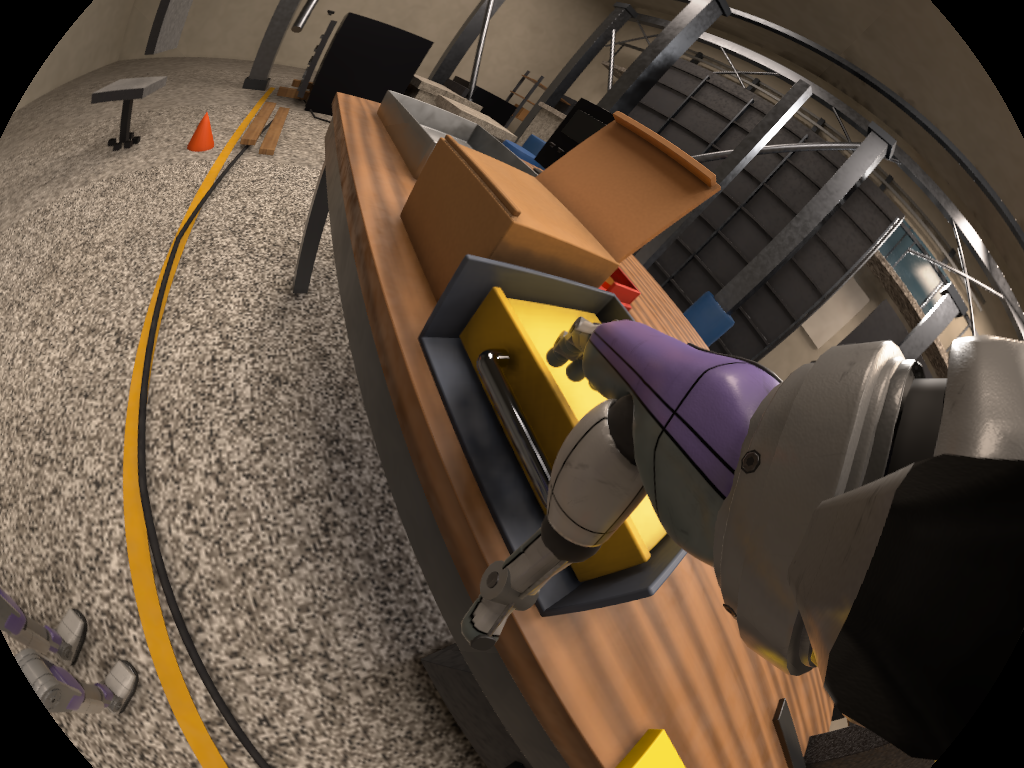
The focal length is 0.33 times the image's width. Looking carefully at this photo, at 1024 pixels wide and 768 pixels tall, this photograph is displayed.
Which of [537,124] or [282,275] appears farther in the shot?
[537,124]

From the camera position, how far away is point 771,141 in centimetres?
286.4

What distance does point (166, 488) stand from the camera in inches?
23.32

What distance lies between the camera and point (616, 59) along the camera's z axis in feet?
19.011

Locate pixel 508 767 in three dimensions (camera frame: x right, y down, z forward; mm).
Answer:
(-7, 813, 393)

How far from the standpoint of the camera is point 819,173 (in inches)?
98.20

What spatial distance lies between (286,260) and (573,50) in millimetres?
10492

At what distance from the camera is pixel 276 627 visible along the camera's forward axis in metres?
0.592

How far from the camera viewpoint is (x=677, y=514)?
0.062m

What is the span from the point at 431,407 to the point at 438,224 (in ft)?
0.704

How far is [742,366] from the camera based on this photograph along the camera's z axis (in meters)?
0.065

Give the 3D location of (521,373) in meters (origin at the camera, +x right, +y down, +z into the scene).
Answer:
(0.007, -0.008, 0.260)

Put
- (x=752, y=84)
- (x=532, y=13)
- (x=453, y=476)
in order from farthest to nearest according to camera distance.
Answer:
(x=532, y=13) → (x=752, y=84) → (x=453, y=476)

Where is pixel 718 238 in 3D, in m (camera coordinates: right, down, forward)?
(2.798, -1.971, 3.765)

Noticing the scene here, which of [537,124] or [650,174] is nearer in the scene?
[650,174]

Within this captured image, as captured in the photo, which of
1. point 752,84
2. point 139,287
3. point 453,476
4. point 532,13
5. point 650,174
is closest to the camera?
point 453,476

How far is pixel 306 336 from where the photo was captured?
1.199 meters

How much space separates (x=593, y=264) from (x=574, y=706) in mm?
421

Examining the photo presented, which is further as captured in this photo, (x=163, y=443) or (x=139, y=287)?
(x=139, y=287)

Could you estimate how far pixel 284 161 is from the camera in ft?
5.953

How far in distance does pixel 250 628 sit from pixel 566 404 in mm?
1008

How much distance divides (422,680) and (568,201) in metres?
1.202

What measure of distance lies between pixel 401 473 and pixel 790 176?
17.357ft
